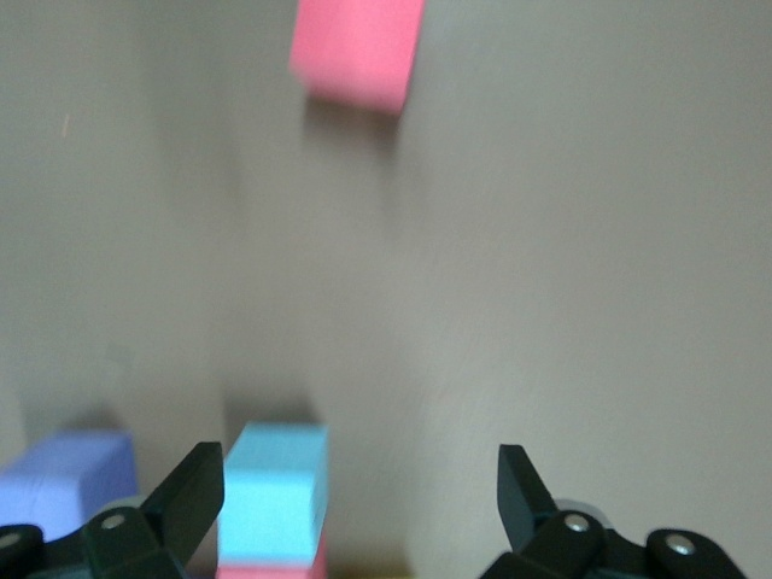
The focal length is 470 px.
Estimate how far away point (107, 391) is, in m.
0.332
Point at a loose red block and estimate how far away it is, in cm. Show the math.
Location: (358, 48)
Edge pixels: (294, 36), (413, 58)
Span in the image = √((413 − 294)² + (58 − 36)²) = 121 px
Actual span ≈ 6.1 cm
Depth = focal length × actual span ÷ span in the image = 470 × 6.1 ÷ 121 = 23.7 cm
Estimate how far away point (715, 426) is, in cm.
33.5
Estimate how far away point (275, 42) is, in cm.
29.0
